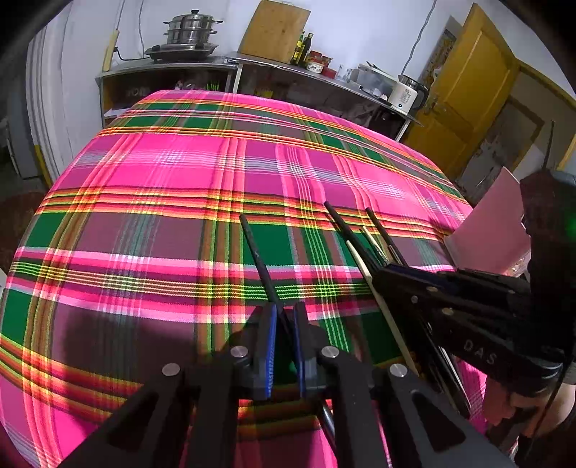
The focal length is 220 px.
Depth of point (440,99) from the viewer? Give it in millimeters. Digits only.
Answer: 932
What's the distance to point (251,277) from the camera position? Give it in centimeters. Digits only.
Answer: 13.8
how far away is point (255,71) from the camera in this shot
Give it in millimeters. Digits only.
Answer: 966
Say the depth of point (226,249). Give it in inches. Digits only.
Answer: 5.7
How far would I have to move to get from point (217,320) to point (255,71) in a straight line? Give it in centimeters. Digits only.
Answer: 139.5
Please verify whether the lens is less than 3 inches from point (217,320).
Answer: no
